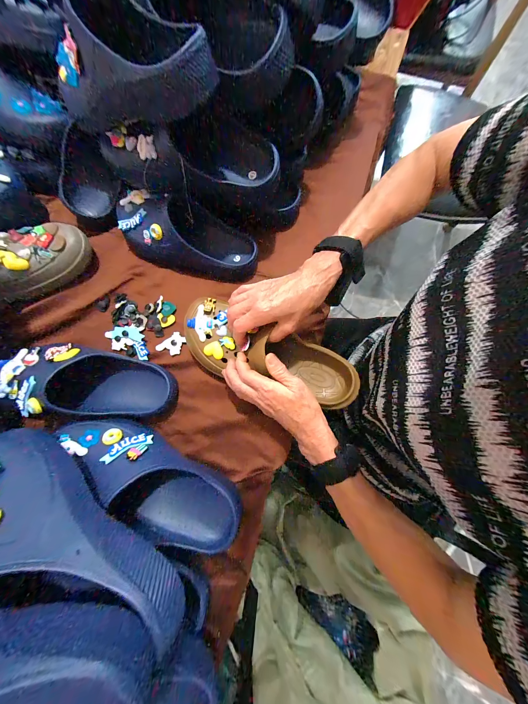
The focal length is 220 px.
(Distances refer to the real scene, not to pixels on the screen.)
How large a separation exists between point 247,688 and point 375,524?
1.852 feet

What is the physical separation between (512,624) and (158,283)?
0.572 m

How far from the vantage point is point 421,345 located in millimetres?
218

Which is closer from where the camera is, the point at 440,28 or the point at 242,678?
the point at 242,678

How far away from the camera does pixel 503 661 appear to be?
15.1 centimetres

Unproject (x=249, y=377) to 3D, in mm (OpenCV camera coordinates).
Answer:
(-19, 34, 297)

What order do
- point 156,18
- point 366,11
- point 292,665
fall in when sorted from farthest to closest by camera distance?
1. point 292,665
2. point 366,11
3. point 156,18

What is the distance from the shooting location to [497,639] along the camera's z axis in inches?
6.13

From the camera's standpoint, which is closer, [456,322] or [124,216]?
[456,322]

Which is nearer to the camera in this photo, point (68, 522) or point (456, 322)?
point (456, 322)

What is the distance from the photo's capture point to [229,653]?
472mm

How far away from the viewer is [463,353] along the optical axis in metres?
0.184

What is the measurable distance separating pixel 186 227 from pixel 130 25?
21.5 cm

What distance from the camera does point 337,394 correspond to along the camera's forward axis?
1.188ft

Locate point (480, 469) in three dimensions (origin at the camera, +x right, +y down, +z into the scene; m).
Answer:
(0.149, 0.081, 0.154)

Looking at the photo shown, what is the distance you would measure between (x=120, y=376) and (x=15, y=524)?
0.184 m

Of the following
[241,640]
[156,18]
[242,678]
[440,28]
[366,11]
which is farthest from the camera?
[440,28]

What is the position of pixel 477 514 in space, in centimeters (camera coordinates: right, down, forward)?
(15.9, 12.1, 16.7)

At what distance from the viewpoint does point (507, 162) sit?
7.86 inches

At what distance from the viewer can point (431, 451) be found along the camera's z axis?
7.22 inches

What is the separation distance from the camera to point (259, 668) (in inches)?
25.07

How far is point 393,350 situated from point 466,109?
3.796 feet

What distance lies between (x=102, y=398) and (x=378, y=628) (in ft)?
2.975
